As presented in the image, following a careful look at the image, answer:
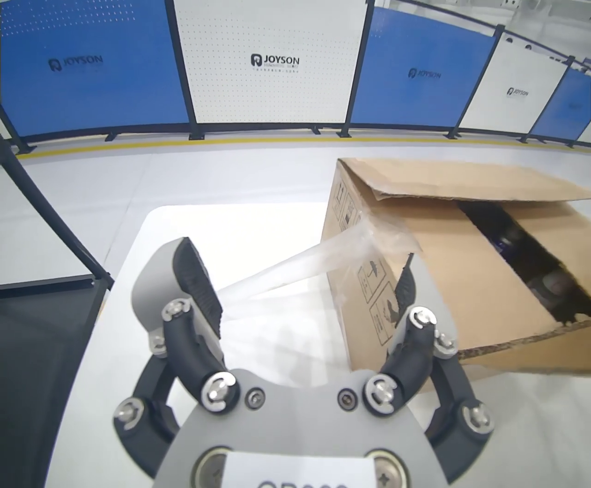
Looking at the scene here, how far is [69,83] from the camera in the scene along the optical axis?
58.95 inches

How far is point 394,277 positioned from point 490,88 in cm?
330.5

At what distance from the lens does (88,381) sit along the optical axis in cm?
22.5

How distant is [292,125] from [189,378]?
2.53 m

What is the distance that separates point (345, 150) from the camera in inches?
82.36

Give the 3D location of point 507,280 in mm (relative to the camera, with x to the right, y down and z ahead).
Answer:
(165, 29, 165)

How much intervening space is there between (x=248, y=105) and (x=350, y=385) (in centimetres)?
242.6

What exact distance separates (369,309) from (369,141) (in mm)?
2430

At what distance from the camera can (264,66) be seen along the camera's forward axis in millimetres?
1830

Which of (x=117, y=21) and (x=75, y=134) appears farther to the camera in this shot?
(x=75, y=134)

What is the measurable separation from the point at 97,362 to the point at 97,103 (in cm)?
236.6

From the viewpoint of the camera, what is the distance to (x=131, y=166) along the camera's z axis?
1621 millimetres

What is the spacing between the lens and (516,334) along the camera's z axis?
134 millimetres

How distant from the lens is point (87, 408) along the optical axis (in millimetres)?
209

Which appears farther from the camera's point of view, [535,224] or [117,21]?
[117,21]

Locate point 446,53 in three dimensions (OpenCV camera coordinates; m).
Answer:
(1.375, -1.790, 1.904)

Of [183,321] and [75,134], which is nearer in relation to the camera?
[183,321]

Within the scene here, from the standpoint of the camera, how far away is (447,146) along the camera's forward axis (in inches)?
91.17

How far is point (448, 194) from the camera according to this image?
0.612 feet

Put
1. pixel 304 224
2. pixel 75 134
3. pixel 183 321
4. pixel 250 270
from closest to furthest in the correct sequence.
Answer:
pixel 183 321 < pixel 250 270 < pixel 304 224 < pixel 75 134

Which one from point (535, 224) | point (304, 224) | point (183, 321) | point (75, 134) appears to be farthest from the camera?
point (75, 134)

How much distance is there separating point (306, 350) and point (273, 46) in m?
2.31

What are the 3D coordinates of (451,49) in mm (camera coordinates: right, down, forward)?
(1418, -1821, 1875)
